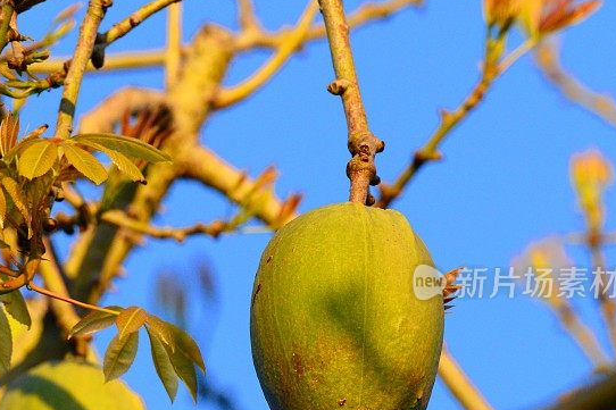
[INFO] the sunlit leaf at 123,145 depth value (millimeters): 806
[INFO] distant one of pixel 383,360, pixel 250,197: pixel 250,197
[INFO] straight-line distance pixel 383,360 to the sunlit leaf at 123,145 (millimeters): 136
